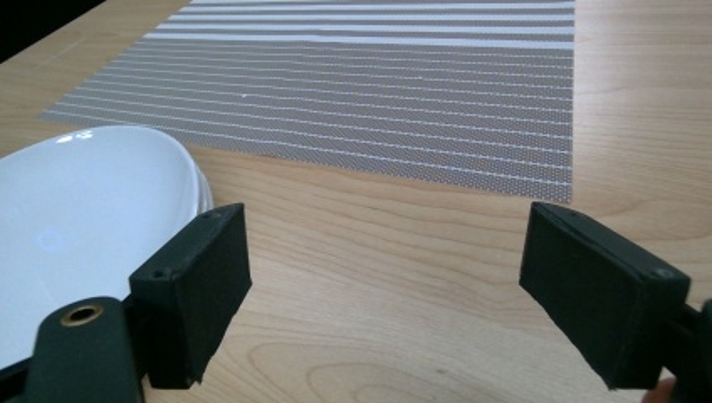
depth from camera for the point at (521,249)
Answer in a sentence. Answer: The camera is separated from the point at (521,249) by 7 inches.
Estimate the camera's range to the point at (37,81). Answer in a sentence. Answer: Relative to the camera, the point at (37,81) sits at a depth of 16 inches.
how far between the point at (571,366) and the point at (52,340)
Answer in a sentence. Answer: The distance from the point at (571,366) to the point at (52,340) is 6 inches.
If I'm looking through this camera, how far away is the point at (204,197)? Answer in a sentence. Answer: Relative to the camera, the point at (204,197) sits at a depth of 8 inches.
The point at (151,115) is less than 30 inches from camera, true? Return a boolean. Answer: true
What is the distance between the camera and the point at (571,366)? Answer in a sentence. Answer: The point at (571,366) sits 6 inches from the camera.
